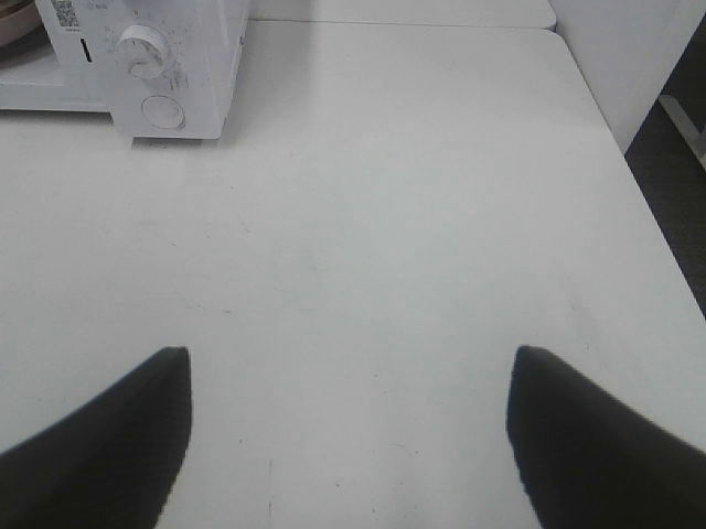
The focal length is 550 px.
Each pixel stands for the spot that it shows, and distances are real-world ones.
Straight-line distance, the spot at (581, 17) to the spot at (514, 260): 14.1 in.
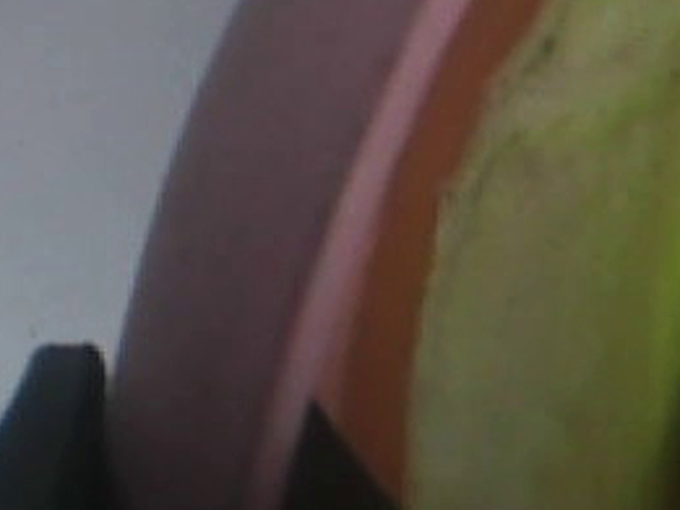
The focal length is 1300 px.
Straight-line distance, the spot at (102, 81) to the spot at (149, 100): 0.6 in.
